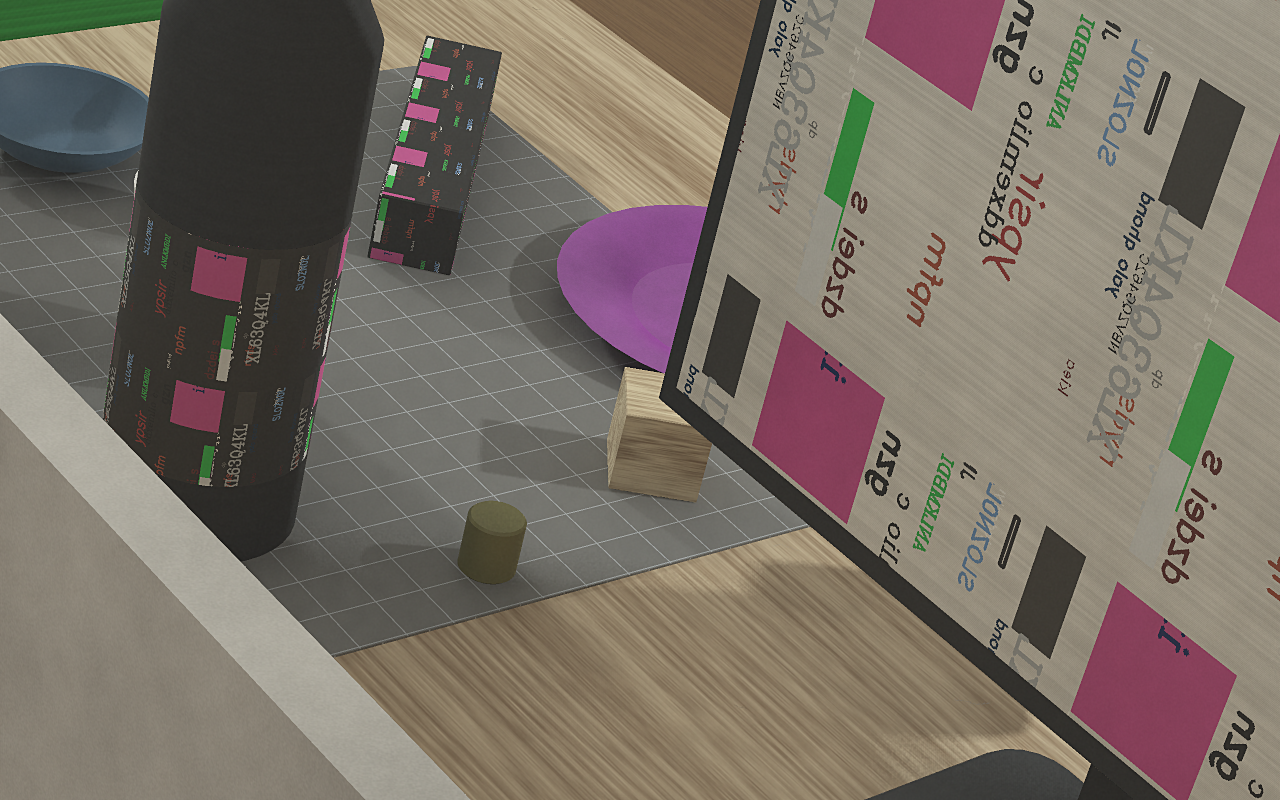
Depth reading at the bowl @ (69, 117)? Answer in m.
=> 1.58 meters
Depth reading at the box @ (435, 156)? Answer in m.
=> 1.56 meters
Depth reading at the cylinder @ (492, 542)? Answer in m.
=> 1.31 meters
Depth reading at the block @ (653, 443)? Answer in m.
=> 1.39 meters
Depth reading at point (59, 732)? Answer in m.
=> 0.71 meters
